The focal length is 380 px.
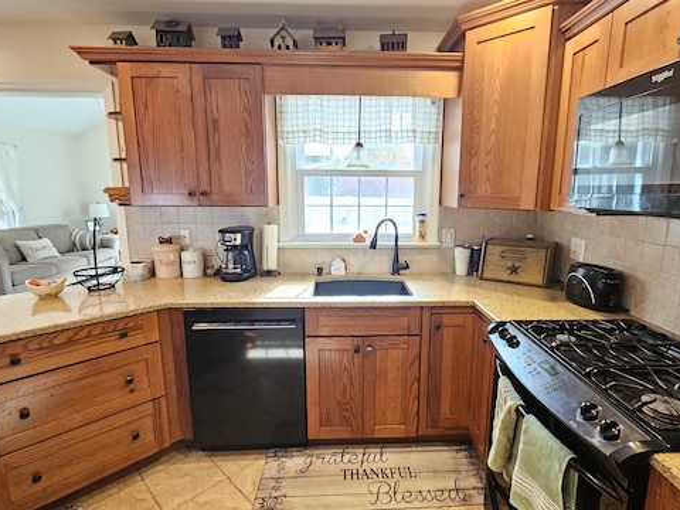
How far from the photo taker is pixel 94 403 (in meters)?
1.79

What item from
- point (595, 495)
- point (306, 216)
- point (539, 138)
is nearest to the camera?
point (595, 495)

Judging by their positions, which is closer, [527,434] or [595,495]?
[595,495]

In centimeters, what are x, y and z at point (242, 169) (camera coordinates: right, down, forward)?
(-53, -47, 213)

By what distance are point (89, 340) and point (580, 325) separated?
2091 mm

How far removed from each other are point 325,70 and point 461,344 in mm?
1639

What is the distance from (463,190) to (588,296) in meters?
0.79

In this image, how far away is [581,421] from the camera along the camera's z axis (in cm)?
94

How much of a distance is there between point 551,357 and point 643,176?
1.98 feet

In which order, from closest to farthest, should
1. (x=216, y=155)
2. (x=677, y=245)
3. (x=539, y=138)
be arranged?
(x=677, y=245)
(x=539, y=138)
(x=216, y=155)

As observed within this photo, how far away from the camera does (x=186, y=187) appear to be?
2.15m

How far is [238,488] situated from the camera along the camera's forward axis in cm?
188

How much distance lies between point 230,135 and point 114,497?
73.8 inches

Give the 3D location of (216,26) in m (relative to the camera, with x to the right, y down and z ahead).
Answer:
(-0.73, -1.36, 2.30)

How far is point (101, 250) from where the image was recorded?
21.7 ft

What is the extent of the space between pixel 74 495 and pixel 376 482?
4.69 feet

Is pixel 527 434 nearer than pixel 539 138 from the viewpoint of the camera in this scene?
Yes

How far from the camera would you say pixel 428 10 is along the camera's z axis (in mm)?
2090

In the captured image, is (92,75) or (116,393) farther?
(92,75)

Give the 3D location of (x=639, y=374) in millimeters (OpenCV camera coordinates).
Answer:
(886, 354, 1098)

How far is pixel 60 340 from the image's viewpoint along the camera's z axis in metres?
1.66

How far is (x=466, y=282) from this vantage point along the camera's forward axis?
7.38 ft

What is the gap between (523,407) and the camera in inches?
46.8
